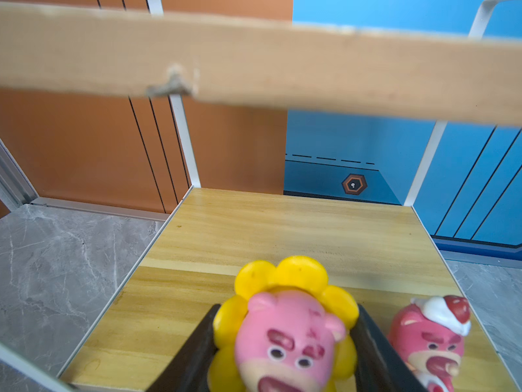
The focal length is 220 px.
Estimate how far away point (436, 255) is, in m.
0.224
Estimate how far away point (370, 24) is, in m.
0.288
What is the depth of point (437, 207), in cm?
42.6
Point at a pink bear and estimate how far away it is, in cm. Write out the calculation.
Location: (289, 334)
Edge pixels: (235, 340), (340, 340)
Apparent size = 340 - 235 = 105 px
True size ≈ 3.4 cm
Depth = focal length * true size / apparent size = 220 * 3.4 / 105 = 7.1 cm
